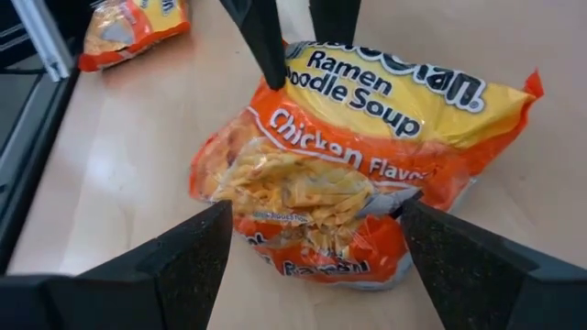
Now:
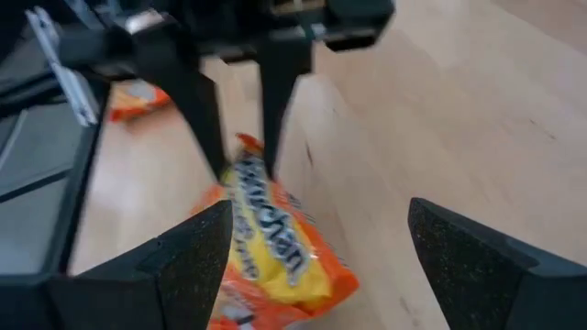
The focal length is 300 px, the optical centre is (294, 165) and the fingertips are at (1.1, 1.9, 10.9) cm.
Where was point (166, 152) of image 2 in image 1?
[152, 108]
